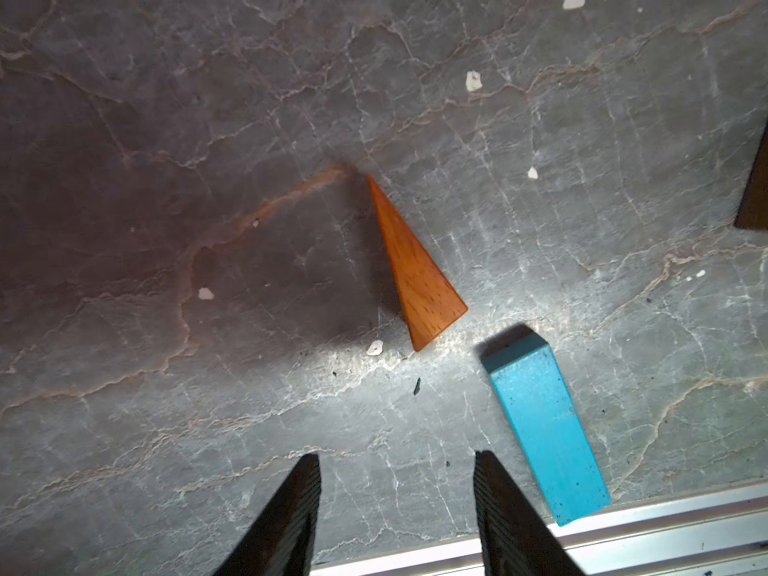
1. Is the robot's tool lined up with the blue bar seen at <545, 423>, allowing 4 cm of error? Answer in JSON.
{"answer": false}
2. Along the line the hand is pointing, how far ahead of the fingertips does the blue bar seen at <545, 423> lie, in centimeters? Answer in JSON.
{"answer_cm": 4.5}
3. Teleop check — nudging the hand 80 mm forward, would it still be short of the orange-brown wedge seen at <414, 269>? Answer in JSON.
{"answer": false}
